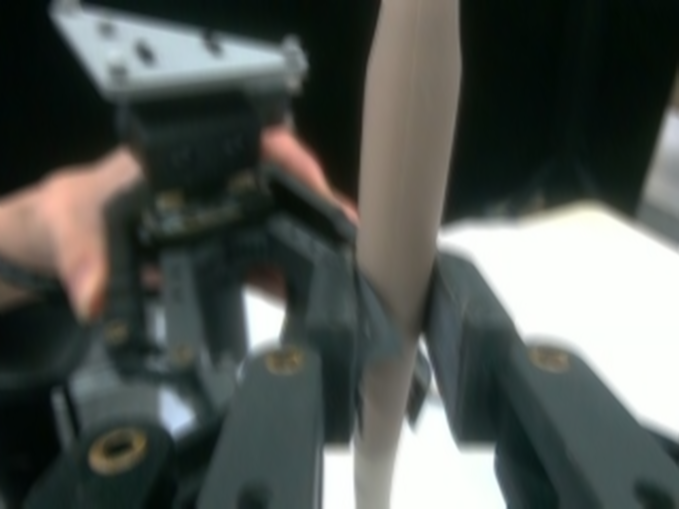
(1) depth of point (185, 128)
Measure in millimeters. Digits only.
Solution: 145
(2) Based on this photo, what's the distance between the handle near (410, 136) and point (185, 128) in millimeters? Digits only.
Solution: 91
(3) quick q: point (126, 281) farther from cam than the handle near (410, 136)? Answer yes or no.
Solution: Yes
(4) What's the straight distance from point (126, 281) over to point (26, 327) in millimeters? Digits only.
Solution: 299
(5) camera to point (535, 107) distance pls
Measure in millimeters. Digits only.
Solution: 1307
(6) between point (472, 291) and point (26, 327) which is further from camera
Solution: point (26, 327)
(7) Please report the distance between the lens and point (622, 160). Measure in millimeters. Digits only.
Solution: 1351
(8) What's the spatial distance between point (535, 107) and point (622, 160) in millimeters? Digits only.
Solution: 319
